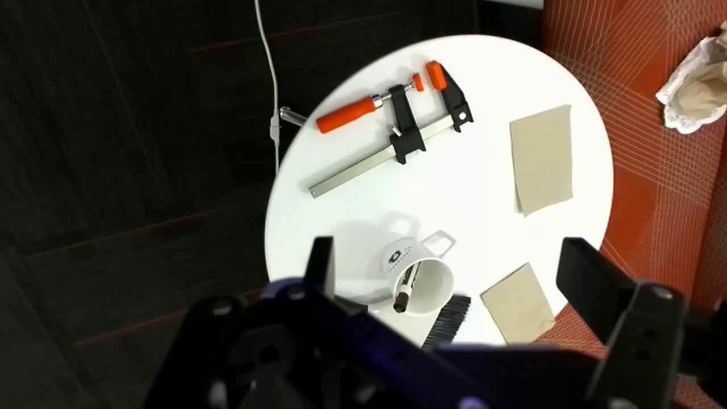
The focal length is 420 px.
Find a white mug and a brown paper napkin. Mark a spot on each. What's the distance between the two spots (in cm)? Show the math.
White mug: at (407, 251), depth ≈ 61.7 cm
Brown paper napkin: at (538, 131), depth ≈ 64.6 cm
Offset across the image ≈ 27.6 cm
Depth offset = 64.6 - 61.7 = 2.9 cm
Total distance = √(offset across the image² + depth offset²) = √(27.6² + 2.9²) = 27.8 cm
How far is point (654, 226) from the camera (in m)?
0.877
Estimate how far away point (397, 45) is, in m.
1.281
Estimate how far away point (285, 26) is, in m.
1.183
